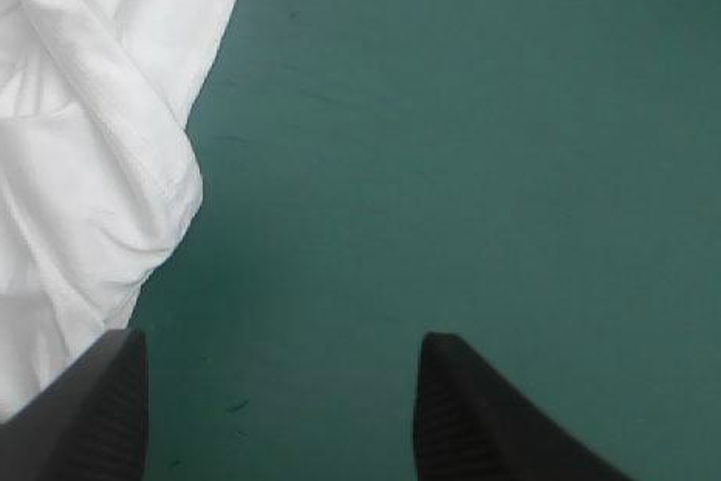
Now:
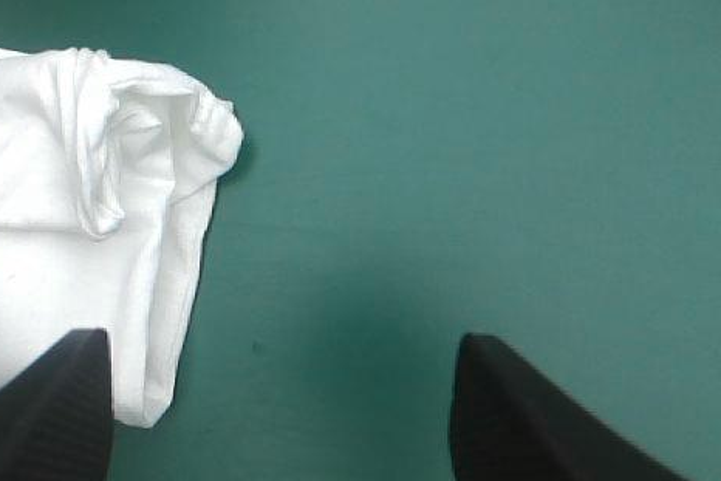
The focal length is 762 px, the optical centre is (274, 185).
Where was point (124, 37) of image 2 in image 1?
out of view
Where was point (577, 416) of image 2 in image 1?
on the gripper
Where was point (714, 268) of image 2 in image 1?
[687, 26]
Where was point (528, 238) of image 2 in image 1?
out of view
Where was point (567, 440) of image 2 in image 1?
on the gripper
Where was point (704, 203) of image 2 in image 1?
out of view
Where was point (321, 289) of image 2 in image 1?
out of view
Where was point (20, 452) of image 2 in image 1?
on the gripper
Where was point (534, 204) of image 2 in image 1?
out of view
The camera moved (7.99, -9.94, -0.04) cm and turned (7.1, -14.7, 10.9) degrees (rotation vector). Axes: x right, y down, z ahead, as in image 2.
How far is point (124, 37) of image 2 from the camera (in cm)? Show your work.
In image 1: out of view, so can't triangulate
Depth by eye ≈ 32.6 cm
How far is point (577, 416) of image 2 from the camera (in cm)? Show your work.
In image 1: it moves with the camera, so can't triangulate
Depth by eye ≈ 9.3 cm
